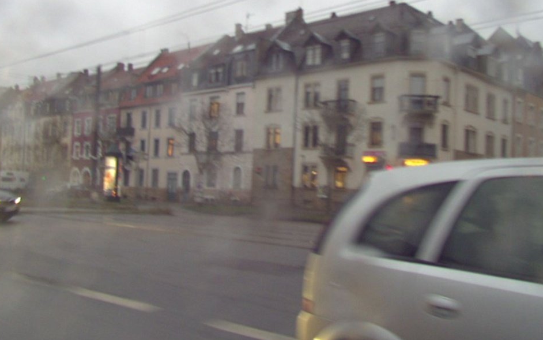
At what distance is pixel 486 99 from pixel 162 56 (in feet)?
135

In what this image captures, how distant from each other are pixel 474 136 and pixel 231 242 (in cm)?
3932

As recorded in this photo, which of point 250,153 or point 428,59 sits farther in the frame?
point 250,153

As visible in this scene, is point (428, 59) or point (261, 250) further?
point (428, 59)

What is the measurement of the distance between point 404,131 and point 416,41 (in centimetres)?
678

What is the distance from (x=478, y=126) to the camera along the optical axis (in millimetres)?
49026

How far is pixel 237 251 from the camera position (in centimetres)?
1223

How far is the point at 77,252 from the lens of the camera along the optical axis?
11819mm

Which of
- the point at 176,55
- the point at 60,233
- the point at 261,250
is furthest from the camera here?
the point at 176,55

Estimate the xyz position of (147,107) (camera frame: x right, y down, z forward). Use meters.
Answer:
(-14.21, -7.01, 65.25)

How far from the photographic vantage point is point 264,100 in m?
53.2

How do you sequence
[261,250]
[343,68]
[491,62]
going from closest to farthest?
[261,250] < [343,68] < [491,62]

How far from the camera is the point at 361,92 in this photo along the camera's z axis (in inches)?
1818

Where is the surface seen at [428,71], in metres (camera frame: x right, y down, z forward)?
(11.86, -7.30, 44.09)

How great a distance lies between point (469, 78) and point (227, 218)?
23.9 m

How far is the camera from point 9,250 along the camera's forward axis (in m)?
11.9

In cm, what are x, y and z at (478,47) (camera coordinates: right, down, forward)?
(1732, -998, 4884)

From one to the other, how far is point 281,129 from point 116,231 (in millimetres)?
35861

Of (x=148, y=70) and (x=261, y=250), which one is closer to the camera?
(x=261, y=250)

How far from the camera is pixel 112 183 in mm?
50868

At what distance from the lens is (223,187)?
5628 centimetres

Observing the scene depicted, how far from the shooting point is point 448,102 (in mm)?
45631

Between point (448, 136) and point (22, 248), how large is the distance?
38695 millimetres
